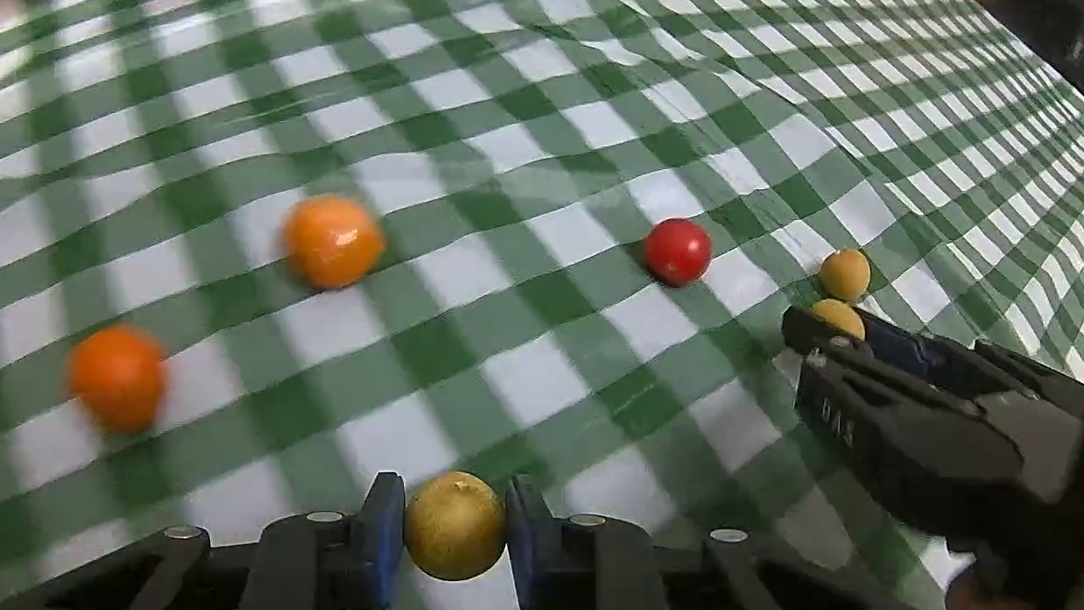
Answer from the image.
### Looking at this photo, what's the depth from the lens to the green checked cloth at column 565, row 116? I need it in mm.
Depth: 334 millimetres.

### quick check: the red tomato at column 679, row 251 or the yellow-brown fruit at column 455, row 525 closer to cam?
It looks like the yellow-brown fruit is nearer.

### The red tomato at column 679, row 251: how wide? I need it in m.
Around 0.03 metres, I'd say.

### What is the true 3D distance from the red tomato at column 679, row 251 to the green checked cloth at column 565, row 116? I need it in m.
About 0.11 metres, straight-line.

